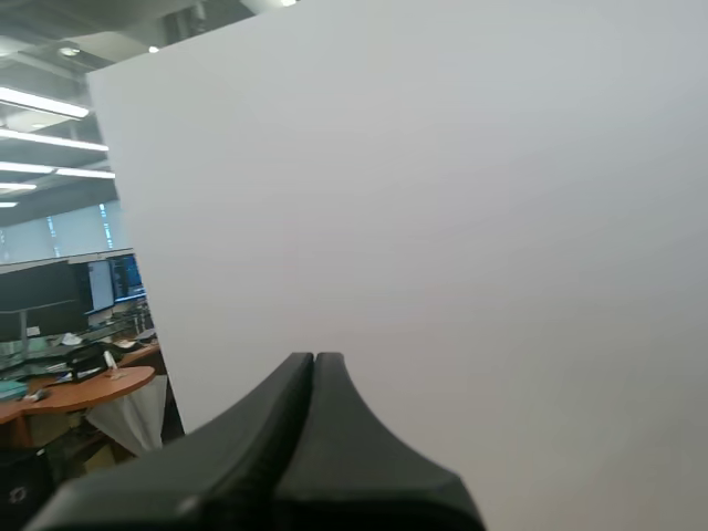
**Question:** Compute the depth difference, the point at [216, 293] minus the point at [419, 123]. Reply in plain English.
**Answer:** About 4.3 in further away.

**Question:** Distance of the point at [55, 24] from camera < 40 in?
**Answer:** no

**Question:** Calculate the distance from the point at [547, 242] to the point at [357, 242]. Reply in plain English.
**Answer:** Looks like 8.7 in.

